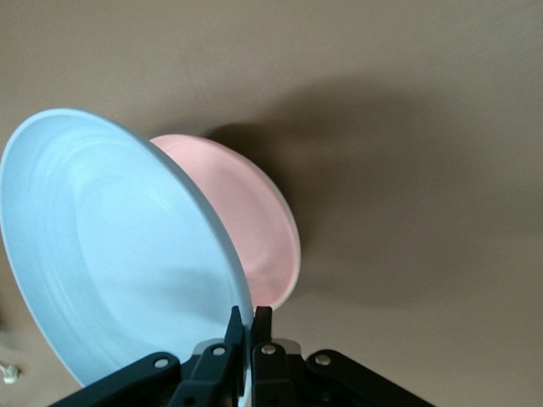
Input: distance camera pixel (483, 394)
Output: 0.284 m or so.
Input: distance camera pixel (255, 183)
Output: 0.275 m or so.
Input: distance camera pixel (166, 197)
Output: 0.174 m or so.
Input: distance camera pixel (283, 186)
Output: 0.295 m or so.
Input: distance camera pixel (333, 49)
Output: 0.241 m or so.
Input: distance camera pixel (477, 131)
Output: 0.221 m or so.
